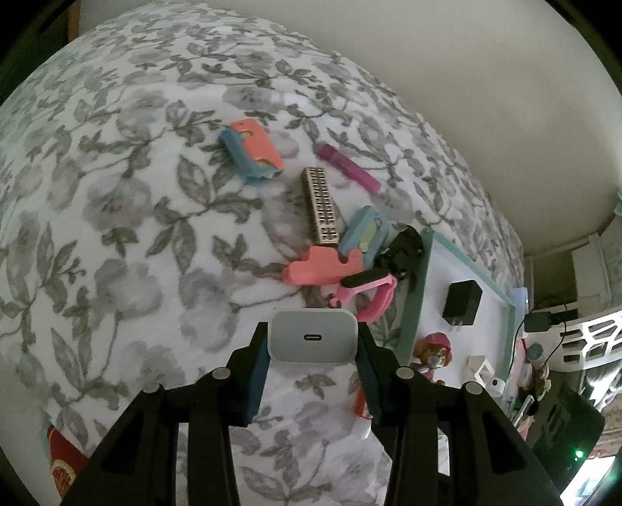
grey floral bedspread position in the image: 117,218
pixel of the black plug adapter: 463,304
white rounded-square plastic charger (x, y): 313,339
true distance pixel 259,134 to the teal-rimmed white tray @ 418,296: 23 cm
